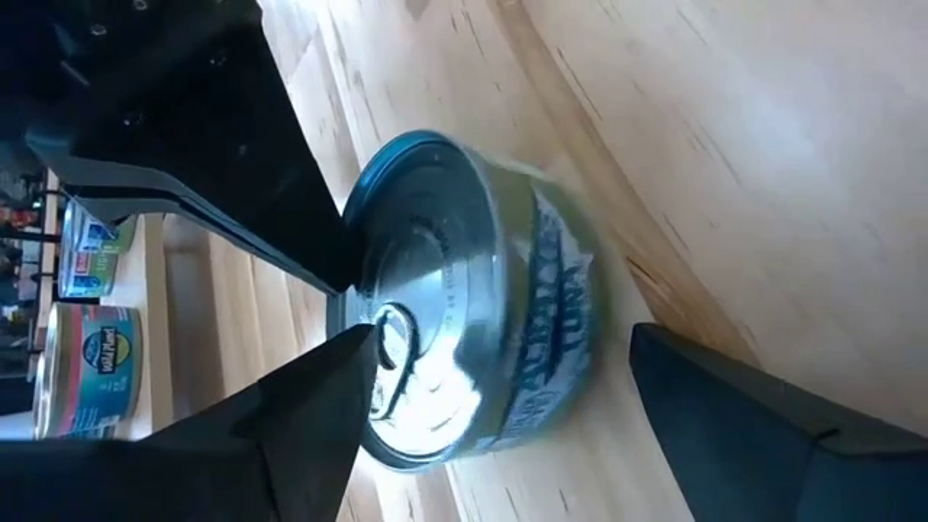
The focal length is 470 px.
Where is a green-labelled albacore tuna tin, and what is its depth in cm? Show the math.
Position in the image: (474, 290)
Endpoints: (441, 462), (485, 157)
Apparent span = √((485 − 441)² + (462 − 157)²) = 308 px
True span ≈ 7.2 cm
Depth = focal length × true span / apparent span = 470 × 7.2 / 308 = 11.0 cm
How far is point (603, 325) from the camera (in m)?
0.117
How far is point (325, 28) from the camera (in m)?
0.242
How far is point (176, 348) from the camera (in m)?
0.369
